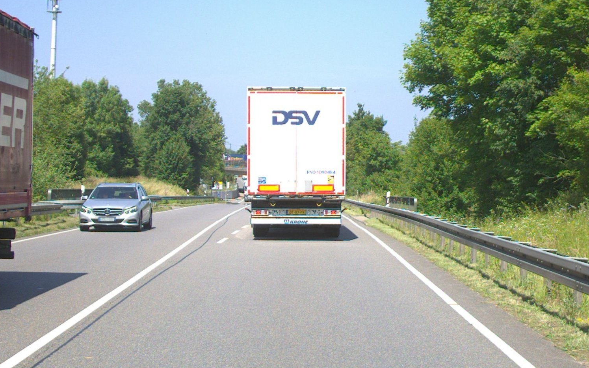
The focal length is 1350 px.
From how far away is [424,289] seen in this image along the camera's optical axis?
19.4 metres

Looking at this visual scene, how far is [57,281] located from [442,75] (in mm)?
34695

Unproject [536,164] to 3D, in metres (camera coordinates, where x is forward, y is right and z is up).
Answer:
(43.87, 7.88, 0.62)

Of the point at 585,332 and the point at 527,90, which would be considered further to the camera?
the point at 527,90

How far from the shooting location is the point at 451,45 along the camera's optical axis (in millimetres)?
51615

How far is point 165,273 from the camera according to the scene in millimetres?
22073

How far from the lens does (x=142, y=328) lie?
1384 centimetres

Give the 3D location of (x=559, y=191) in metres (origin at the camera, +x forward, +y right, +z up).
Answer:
(43.25, 8.51, -0.24)

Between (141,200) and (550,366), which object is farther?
(141,200)

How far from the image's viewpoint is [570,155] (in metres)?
42.8

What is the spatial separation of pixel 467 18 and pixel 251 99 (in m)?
18.7

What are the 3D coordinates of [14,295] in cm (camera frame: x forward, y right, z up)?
(1753, -362, -144)

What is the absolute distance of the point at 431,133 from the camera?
253 feet

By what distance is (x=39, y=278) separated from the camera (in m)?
20.4

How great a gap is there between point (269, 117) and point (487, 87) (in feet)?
49.8

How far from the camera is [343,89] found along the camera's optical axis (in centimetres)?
3427

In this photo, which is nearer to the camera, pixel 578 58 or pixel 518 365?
pixel 518 365

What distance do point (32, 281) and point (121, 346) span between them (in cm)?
790

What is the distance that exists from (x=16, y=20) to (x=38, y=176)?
8.56ft

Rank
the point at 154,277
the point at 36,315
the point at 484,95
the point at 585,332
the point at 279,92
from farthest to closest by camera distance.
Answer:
the point at 484,95, the point at 279,92, the point at 154,277, the point at 36,315, the point at 585,332

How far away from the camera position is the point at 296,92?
112ft

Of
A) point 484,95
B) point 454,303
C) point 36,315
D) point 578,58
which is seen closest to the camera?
point 36,315

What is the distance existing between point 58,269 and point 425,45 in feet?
110
